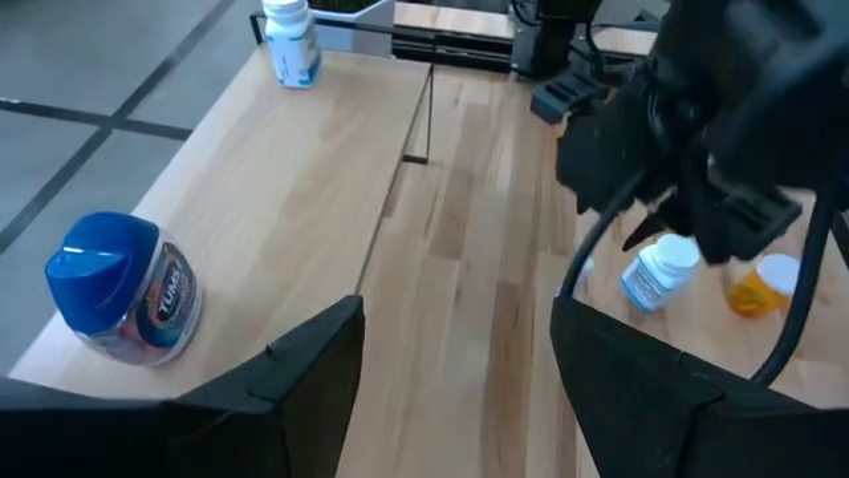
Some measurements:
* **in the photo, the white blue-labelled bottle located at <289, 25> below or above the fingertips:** above
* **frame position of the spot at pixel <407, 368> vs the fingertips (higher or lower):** lower
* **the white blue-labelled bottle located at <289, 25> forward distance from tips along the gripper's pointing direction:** 33.6 cm
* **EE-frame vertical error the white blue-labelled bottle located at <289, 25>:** up: 10.8 cm
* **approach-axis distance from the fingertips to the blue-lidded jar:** 9.8 cm
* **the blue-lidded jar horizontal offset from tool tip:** left: 16.4 cm
